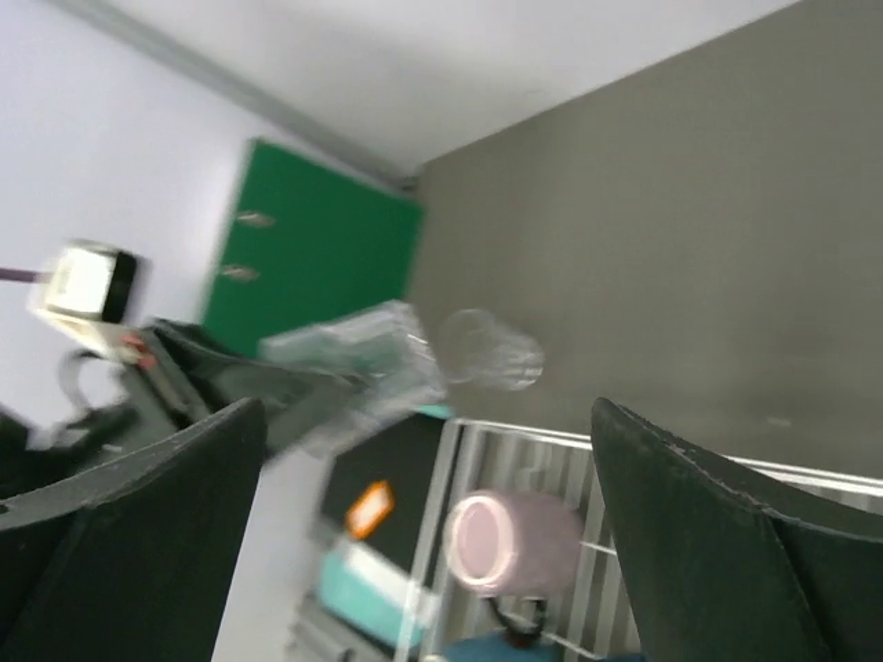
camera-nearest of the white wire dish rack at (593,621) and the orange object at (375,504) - The white wire dish rack
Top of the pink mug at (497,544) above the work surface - 12.9 cm
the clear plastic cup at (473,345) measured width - 8.5 cm
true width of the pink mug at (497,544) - 8.0 cm
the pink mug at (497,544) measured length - 11.7 cm
